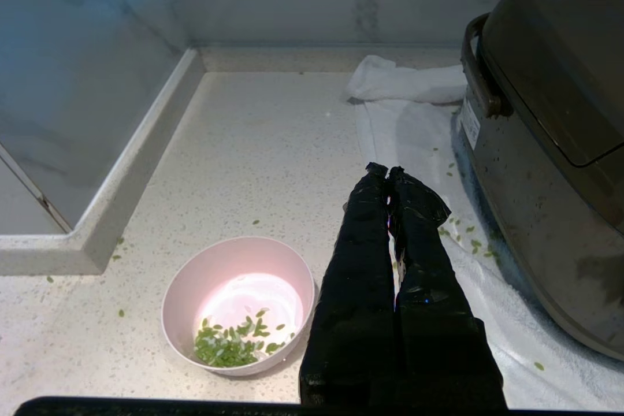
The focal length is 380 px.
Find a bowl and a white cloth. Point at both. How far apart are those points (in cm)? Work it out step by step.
Bowl: at (245, 278), depth ≈ 35.0 cm
White cloth: at (407, 127), depth ≈ 51.6 cm
Offset across the image ≈ 25.1 cm
Depth offset = 51.6 - 35.0 = 16.6 cm
Straight-line distance = sqrt(offset across the image^2 + depth offset^2) = sqrt(25.1^2 + 16.6^2) = 30.1 cm
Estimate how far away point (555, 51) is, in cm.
25.1
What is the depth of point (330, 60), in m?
0.627
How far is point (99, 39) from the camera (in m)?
0.378
